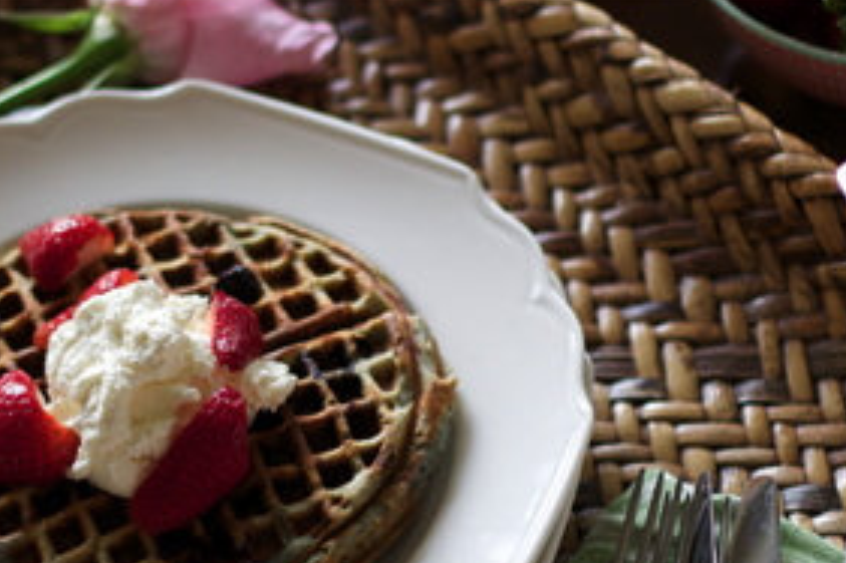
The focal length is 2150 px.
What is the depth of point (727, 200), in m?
0.760
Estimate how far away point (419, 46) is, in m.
0.849
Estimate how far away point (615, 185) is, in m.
0.794
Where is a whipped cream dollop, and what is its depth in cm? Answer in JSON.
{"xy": [143, 380], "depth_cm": 67.5}
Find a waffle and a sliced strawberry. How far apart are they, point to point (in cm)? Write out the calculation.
Waffle: at (236, 543), depth ≈ 68.1 cm
Sliced strawberry: at (197, 465), depth ≈ 67.6 cm
Gap across the image ≈ 2.7 cm
Depth gap = 68.1 − 67.6 = 0.5 cm
Total distance = √(gap across the image² + depth gap²) = √(2.7² + 0.5²) = 2.7 cm
